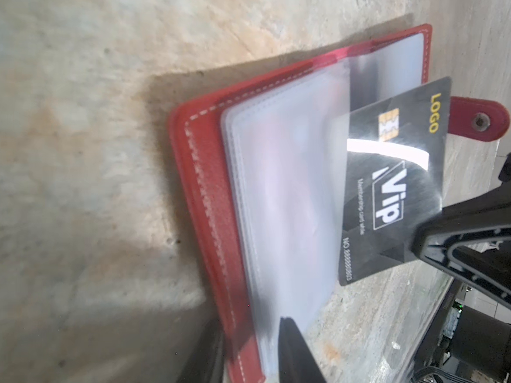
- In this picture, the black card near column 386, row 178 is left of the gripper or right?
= right
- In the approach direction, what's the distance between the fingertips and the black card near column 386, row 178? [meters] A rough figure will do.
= 0.05
